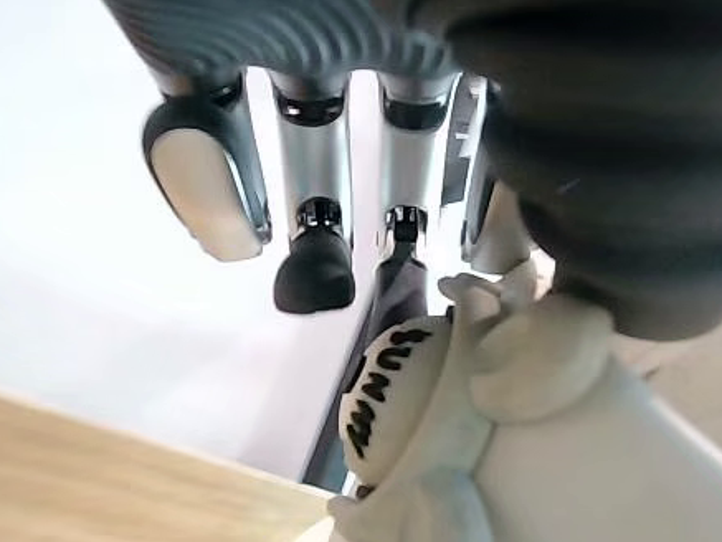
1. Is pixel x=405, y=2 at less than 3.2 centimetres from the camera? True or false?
false
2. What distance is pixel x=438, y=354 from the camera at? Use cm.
7.7 centimetres
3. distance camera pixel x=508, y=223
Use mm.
84 millimetres
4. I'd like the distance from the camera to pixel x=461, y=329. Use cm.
7.5 centimetres
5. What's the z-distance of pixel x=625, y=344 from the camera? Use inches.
2.6 inches
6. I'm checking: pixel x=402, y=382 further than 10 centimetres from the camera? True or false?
false
